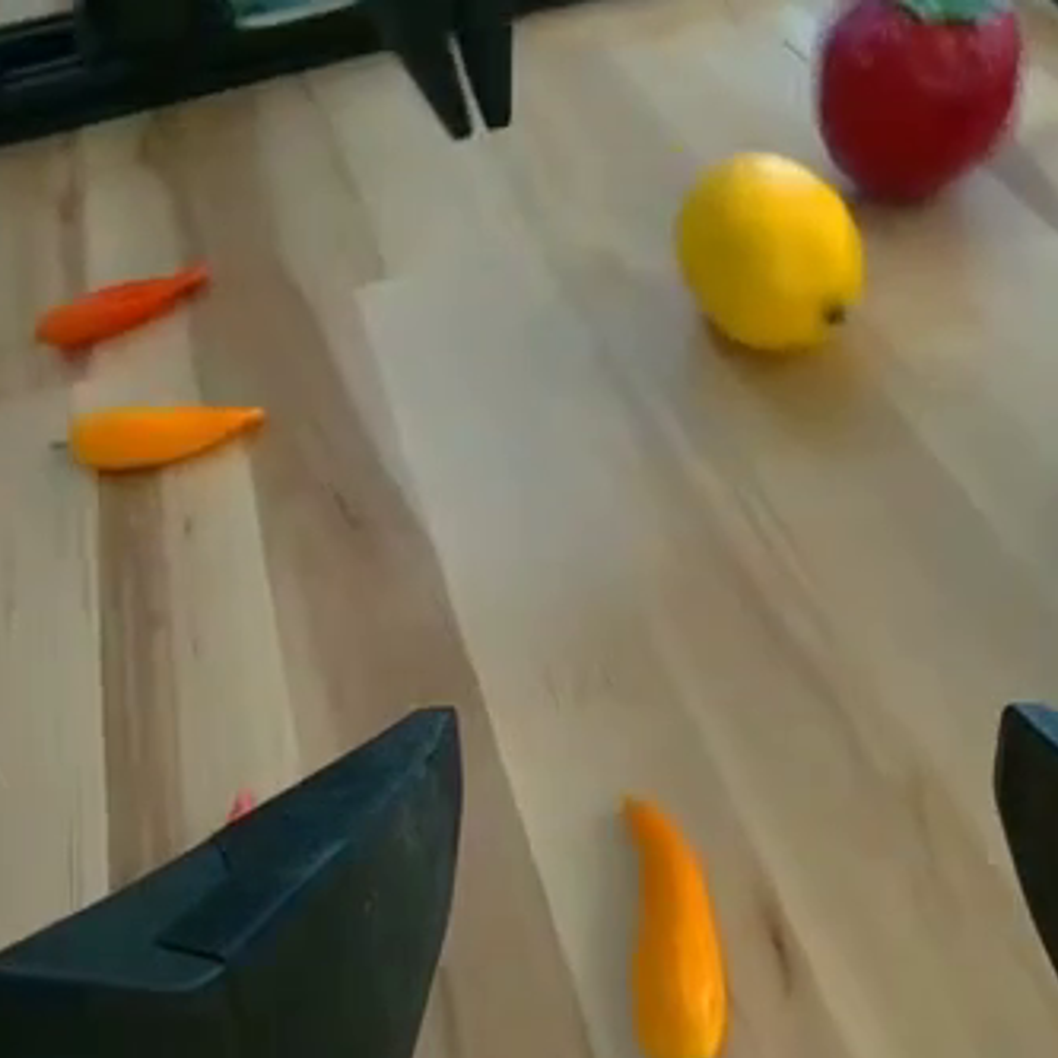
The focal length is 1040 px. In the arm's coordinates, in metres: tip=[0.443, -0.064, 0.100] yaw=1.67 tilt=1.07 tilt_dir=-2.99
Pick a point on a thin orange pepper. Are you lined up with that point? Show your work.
Thin orange pepper: pixel (678, 954)
Spot straight below the gripper: (759, 1050)
Offset right in the image ≈ -0.015 m
Offset up in the image ≈ 0.016 m
Image right, in the arm's axes = (cos(yaw), sin(yaw)) = (cos(1.67), sin(1.67)) = (-0.099, 0.995)
Image up, in the arm's axes = (-sin(yaw), cos(yaw)) = (-0.995, -0.099)
Move = offset right × image right + offset up × image up = -0.015 × (-0.099, 0.995) + 0.016 × (-0.995, -0.099) = (-0.014, -0.017) m
Target = tip + move = (0.443, -0.064) + (-0.014, -0.017) = (0.429, -0.081) m
Distance to move = √((-0.014)² + (-0.017)²) = 0.022 m
Lined up (within 0.02 m)? 0.022 ≥ 0.02, so no
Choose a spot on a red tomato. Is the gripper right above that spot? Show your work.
Red tomato: pixel (919, 65)
Spot straight below the gripper: (759, 1050)
Offset right in the image ≈ 0.065 m
Offset up in the image ≈ 0.262 m
Image right, in the arm's axes = (cos(yaw), sin(yaw)) = (cos(1.67), sin(1.67)) = (-0.099, 0.995)
Image up, in the arm's axes = (-sin(yaw), cos(yaw)) = (-0.995, -0.099)
Move = offset right × image right + offset up × image up = 0.065 × (-0.099, 0.995) + 0.262 × (-0.995, -0.099) = (-0.267, 0.039) m
Target = tip + move = (0.443, -0.064) + (-0.267, 0.039) = (0.176, -0.025) m
Distance to move = √((-0.267)² + 0.039²) = 0.270 m
Lined up (within 0.02 m)? 0.270 ≥ 0.02, so no
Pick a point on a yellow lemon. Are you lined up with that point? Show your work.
Yellow lemon: pixel (770, 252)
Spot straight below the gripper: (759, 1050)
Offset right in the image ≈ 0.015 m
Offset up in the image ≈ 0.195 m
Image right, in the arm's axes = (cos(yaw), sin(yaw)) = (cos(1.67), sin(1.67)) = (-0.099, 0.995)
Image up, in the arm's axes = (-sin(yaw), cos(yaw)) = (-0.995, -0.099)
Move = offset right × image right + offset up × image up = 0.015 × (-0.099, 0.995) + 0.195 × (-0.995, -0.099) = (-0.196, -0.004) m
Target = tip + move = (0.443, -0.064) + (-0.196, -0.004) = (0.247, -0.068) m
Distance to move = √((-0.196)² + (-0.004)²) = 0.196 m
Lined up (within 0.02 m)? 0.196 ≥ 0.02, so no
